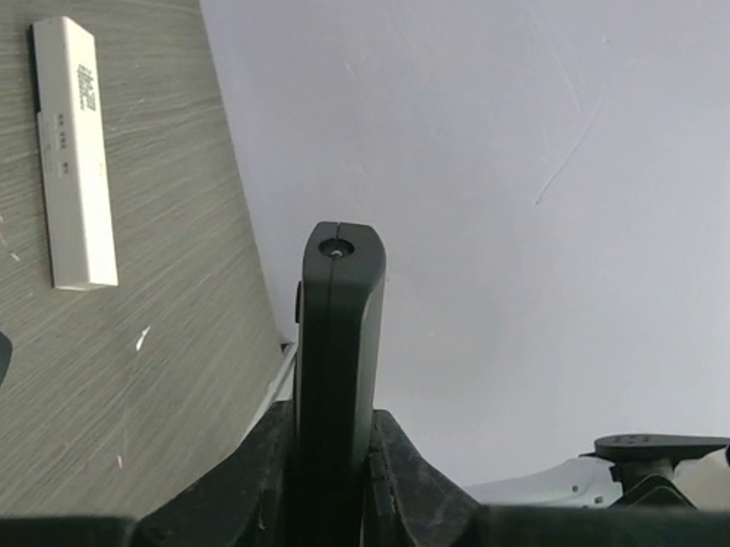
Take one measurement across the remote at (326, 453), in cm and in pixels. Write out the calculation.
Real span ≈ 1.2 cm
Edges: (289, 451), (367, 457)
Span in the image = √((367 − 289)² + (457 − 451)²) = 78 px
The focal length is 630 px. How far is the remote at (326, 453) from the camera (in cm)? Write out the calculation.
Depth = focal length × real span / span in the image = 630 × 1.2 / 78 = 9.7 cm
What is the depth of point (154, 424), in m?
0.447
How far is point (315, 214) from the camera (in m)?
0.713
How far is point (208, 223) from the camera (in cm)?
58.0
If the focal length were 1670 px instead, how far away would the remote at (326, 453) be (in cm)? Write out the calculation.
Depth = focal length × real span / span in the image = 1670 × 1.2 / 78 = 25.7 cm
